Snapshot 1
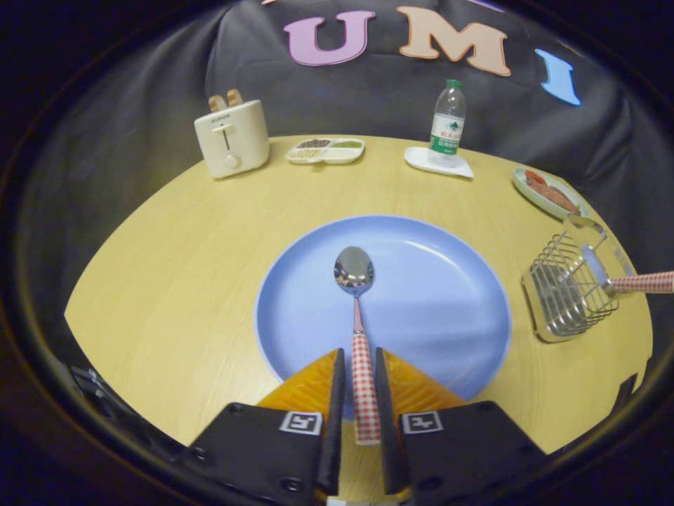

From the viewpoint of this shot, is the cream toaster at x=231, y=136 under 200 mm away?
No.
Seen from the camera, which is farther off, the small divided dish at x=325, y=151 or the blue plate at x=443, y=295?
The small divided dish.
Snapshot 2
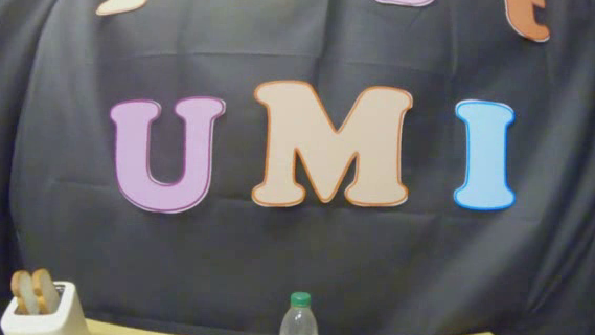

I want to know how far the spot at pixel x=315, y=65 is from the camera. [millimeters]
791 mm.
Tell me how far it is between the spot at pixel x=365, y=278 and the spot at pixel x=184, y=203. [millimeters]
463 mm.
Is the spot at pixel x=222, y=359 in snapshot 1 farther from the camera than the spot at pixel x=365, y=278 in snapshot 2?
No.
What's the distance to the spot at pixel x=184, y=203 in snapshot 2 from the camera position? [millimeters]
757 mm.
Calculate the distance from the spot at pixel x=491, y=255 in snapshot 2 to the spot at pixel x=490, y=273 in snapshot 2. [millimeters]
51 mm.
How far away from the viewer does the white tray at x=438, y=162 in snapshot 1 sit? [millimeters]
406 mm.
